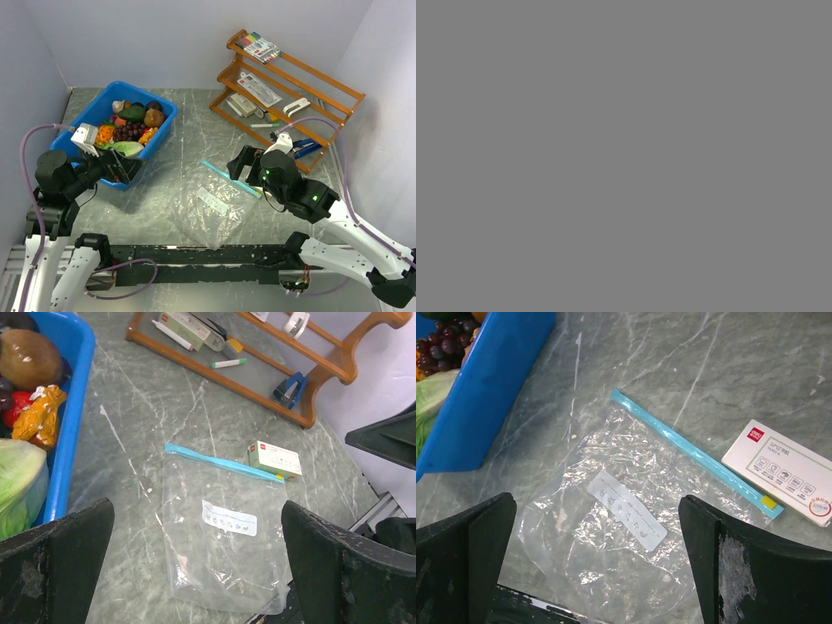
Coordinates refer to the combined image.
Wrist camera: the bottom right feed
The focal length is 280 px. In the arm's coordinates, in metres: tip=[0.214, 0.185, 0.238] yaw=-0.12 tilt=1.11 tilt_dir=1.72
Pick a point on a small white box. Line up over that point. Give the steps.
Small white box: at (795, 471)
Spot straight below the gripper: (689, 510)
Gap right in the picture ~ 0.111 m
Gap up in the picture ~ 0.037 m
Picture right, in the arm's axes = (cos(yaw), sin(yaw)) = (cos(-0.12), sin(-0.12)) = (0.993, -0.120)
Picture up, in the arm's axes = (-sin(yaw), cos(yaw)) = (0.120, 0.993)
Move = gap right * picture right + gap up * picture up = 0.111 * (0.993, -0.120) + 0.037 * (0.120, 0.993) = (0.115, 0.023) m
Goal = tip + move = (0.214, 0.185) + (0.115, 0.023) = (0.329, 0.208) m
Length of the move = sqrt(0.115**2 + 0.023**2) = 0.117 m
Lined up before the move (within 0.02 m)? 0.117 >= 0.02, so no
